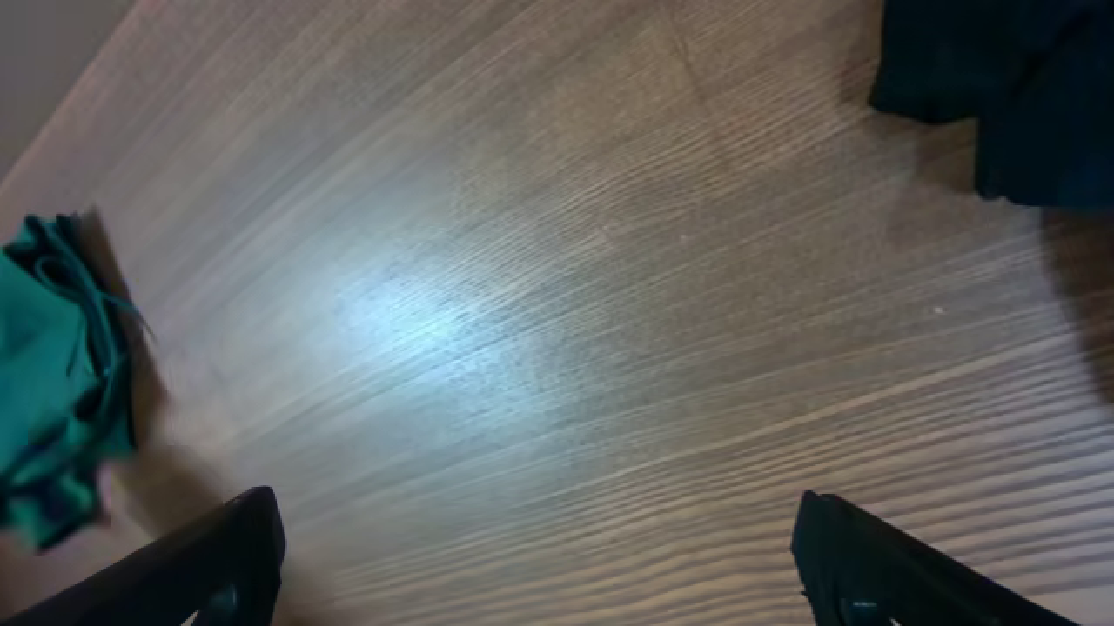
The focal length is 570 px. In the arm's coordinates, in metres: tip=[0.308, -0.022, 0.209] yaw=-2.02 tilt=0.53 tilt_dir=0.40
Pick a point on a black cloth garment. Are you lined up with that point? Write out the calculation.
Black cloth garment: at (1001, 79)
Spot straight below the gripper: (723, 345)
Gap right in the picture: about 0.100 m
Gap up in the picture: about 0.109 m
Picture right, in the arm's axes = (cos(yaw), sin(yaw)) = (cos(-2.02), sin(-2.02)) = (-0.434, -0.901)
Picture up, in the arm's axes = (-sin(yaw), cos(yaw)) = (0.901, -0.434)
Move = gap right * picture right + gap up * picture up = 0.100 * (-0.434, -0.901) + 0.109 * (0.901, -0.434) = (0.055, -0.137) m
Goal = tip + move = (0.308, -0.022) + (0.055, -0.137) = (0.363, -0.159) m
Distance to move = sqrt(0.055^2 + (-0.137)^2) = 0.148 m
Lined up (within 0.02 m)? 0.148 >= 0.02, so no
